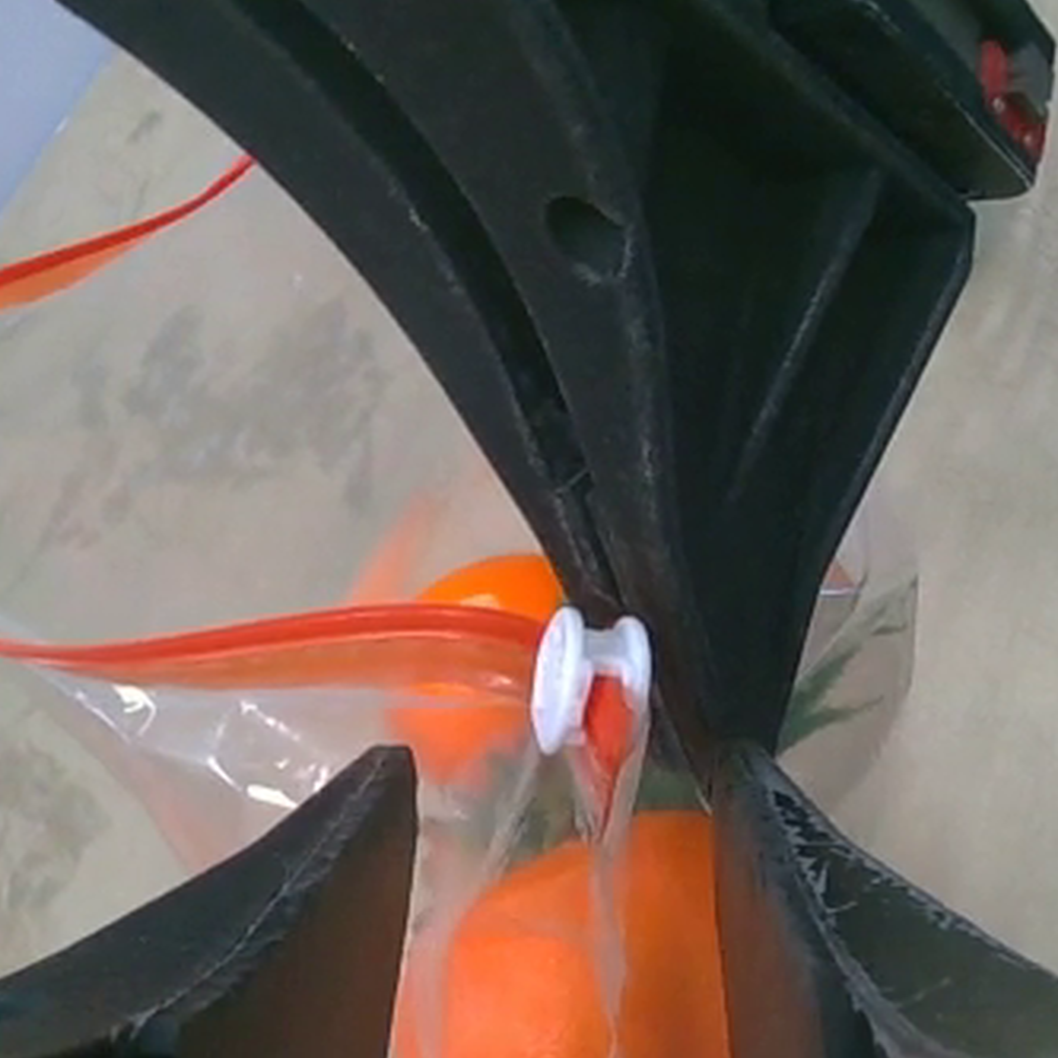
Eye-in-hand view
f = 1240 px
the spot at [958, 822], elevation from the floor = 0.0 inches
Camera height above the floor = 14.1 inches
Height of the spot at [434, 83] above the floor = 11.5 inches
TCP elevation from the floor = 8.9 inches
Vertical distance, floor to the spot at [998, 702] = 0.0 inches
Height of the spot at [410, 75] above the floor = 11.5 inches
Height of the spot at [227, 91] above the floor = 11.5 inches
